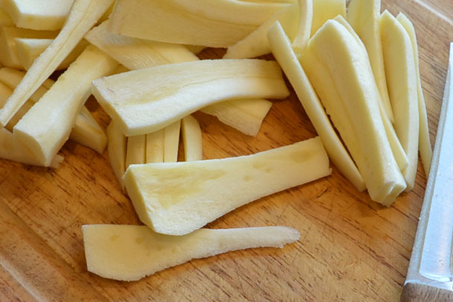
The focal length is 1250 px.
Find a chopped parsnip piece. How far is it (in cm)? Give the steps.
Position in the image: (168, 249)
Endpoints: (85, 253), (300, 235)
Apparent size = √((300 - 85)² + (253 - 235)²) = 216 px
Real size ≈ 8.9 cm
Distance = focal length × real size / apparent size = 1250 × 8.9 / 216 = 51.5 cm
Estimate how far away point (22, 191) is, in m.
0.545
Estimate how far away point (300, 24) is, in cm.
56.4
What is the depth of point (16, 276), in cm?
51.6
